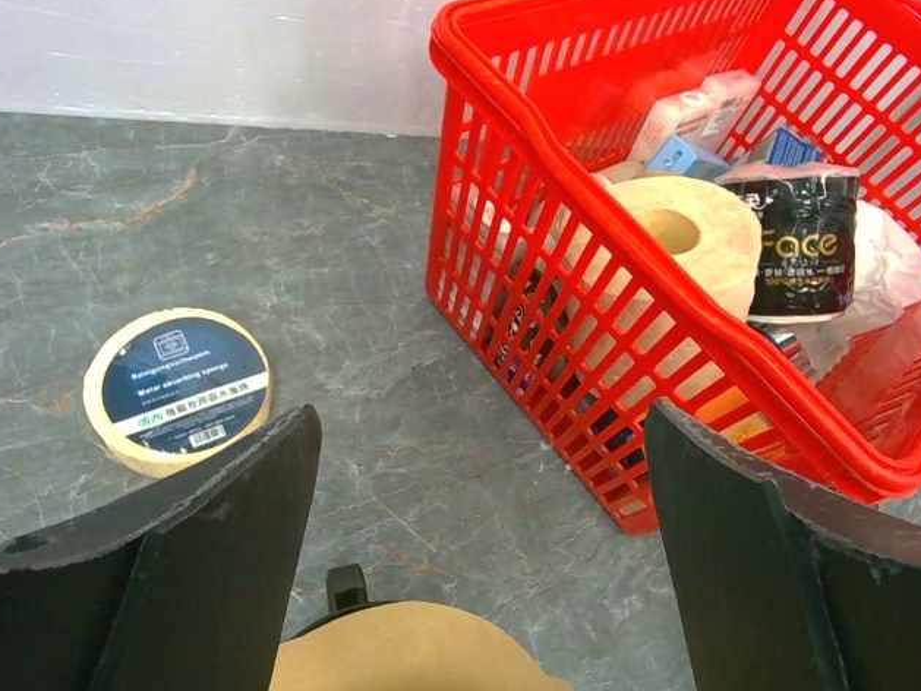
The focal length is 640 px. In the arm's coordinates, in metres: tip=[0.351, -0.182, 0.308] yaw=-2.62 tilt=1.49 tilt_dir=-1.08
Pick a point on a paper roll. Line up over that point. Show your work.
Paper roll: pixel (697, 220)
Going straight down, the gripper lands at: (357, 638)
Offset right in the image ≈ 0.157 m
Offset up in the image ≈ 0.201 m
Image right, in the arm's axes = (cos(yaw), sin(yaw)) = (cos(-2.62), sin(-2.62)) = (-0.867, -0.498)
Image up, in the arm's axes = (-sin(yaw), cos(yaw)) = (0.498, -0.867)
Move = offset right × image right + offset up × image up = 0.157 × (-0.867, -0.498) + 0.201 × (0.498, -0.867) = (-0.036, -0.252) m
Target = tip + move = (0.351, -0.182) + (-0.036, -0.252) = (0.315, -0.434) m
Length of the move = √((-0.036)² + (-0.252)²) = 0.255 m
Lined up already (within 0.02 m)? 0.255 ≥ 0.02, so no
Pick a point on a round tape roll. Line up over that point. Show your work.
Round tape roll: pixel (176, 378)
Going straight down, the gripper lands at: (357, 638)
Offset right in the image ≈ -0.131 m
Offset up in the image ≈ 0.137 m
Image right, in the arm's axes = (cos(yaw), sin(yaw)) = (cos(-2.62), sin(-2.62)) = (-0.867, -0.498)
Image up, in the arm's axes = (-sin(yaw), cos(yaw)) = (0.498, -0.867)
Move = offset right × image right + offset up × image up = -0.131 × (-0.867, -0.498) + 0.137 × (0.498, -0.867) = (0.182, -0.054) m
Target = tip + move = (0.351, -0.182) + (0.182, -0.054) = (0.533, -0.236) m
Length of the move = √(0.182² + (-0.054)²) = 0.190 m
Lined up already (within 0.02 m)? 0.190 ≥ 0.02, so no
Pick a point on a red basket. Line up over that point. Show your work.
Red basket: pixel (555, 59)
Going straight down, the gripper lands at: (357, 638)
Offset right in the image ≈ 0.072 m
Offset up in the image ≈ 0.314 m
Image right, in the arm's axes = (cos(yaw), sin(yaw)) = (cos(-2.62), sin(-2.62)) = (-0.867, -0.498)
Image up, in the arm's axes = (-sin(yaw), cos(yaw)) = (0.498, -0.867)
Move = offset right × image right + offset up × image up = 0.072 × (-0.867, -0.498) + 0.314 × (0.498, -0.867) = (0.094, -0.308) m
Target = tip + move = (0.351, -0.182) + (0.094, -0.308) = (0.445, -0.490) m
Length of the move = √(0.094² + (-0.308)²) = 0.322 m
Lined up already (within 0.02 m)? 0.322 ≥ 0.02, so no
